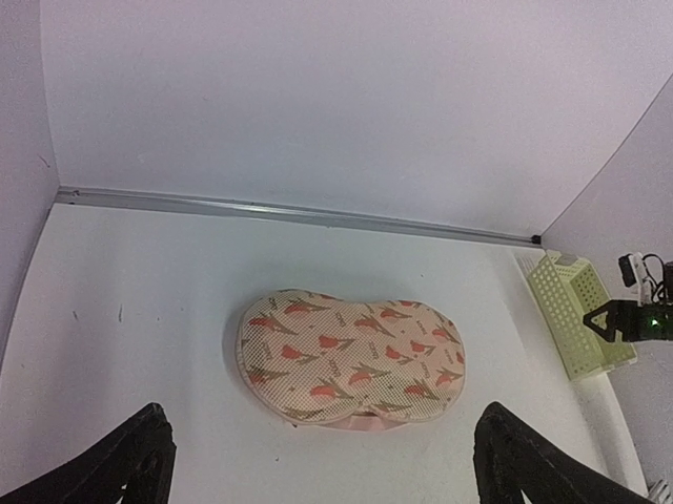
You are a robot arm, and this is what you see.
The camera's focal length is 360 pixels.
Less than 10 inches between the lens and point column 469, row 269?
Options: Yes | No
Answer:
No
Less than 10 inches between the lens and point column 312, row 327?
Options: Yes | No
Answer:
No
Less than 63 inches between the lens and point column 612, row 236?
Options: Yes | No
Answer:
Yes
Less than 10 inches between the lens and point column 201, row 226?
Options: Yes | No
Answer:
No
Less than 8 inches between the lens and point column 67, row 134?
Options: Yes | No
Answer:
No
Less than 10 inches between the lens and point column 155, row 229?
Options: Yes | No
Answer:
No
